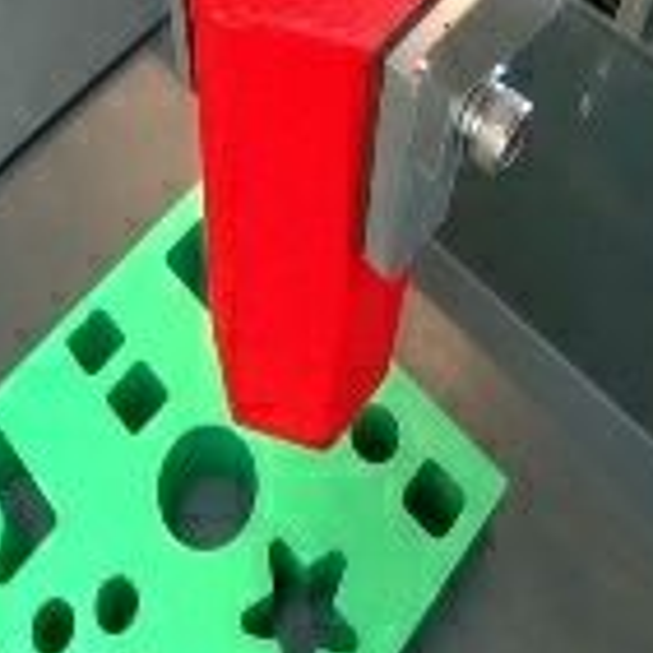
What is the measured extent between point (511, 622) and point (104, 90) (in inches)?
16.12

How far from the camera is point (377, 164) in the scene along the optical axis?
12.3 cm

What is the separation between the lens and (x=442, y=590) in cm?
37.0

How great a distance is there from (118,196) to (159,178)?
0.03 metres

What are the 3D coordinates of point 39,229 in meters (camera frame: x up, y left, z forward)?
(0.053, 0.207, 0.502)

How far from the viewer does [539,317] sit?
1.555ft

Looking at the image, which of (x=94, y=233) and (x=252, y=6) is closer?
(x=252, y=6)

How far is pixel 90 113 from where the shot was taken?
54.7 centimetres

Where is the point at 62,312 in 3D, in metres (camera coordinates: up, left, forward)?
(0.007, 0.179, 0.476)

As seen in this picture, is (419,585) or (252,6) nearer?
(252,6)

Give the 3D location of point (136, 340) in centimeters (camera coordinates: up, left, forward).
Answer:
(-0.6, 11.1, 41.2)

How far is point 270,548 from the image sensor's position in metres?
0.37

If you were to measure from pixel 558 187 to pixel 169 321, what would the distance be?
228mm

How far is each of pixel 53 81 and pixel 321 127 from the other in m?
0.48

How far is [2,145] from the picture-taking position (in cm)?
51.9

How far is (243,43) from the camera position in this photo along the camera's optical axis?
11.1cm

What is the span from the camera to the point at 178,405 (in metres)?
0.40

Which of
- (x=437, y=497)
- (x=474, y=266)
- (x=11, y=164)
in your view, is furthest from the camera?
(x=11, y=164)

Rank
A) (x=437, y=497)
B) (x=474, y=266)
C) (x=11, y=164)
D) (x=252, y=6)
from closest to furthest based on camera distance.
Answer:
(x=252, y=6), (x=437, y=497), (x=474, y=266), (x=11, y=164)

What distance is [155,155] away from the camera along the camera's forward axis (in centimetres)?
53.1

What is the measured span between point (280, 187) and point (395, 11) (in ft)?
0.10

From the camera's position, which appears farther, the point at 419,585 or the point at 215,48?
the point at 419,585

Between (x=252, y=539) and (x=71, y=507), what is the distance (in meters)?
0.10
